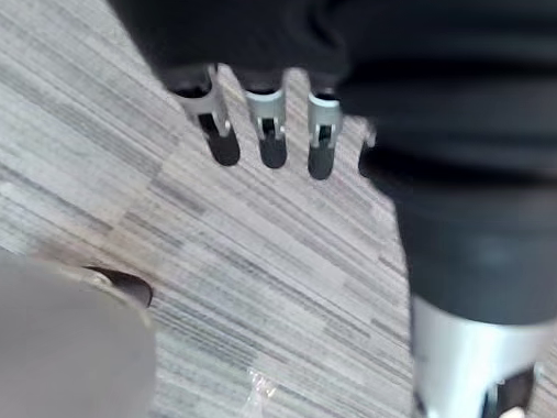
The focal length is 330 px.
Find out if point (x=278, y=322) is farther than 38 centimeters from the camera Yes.
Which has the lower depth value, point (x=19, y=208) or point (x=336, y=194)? point (x=19, y=208)
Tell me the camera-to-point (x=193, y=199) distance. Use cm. 57
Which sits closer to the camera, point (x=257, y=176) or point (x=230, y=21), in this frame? point (x=230, y=21)
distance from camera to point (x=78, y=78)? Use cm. 54
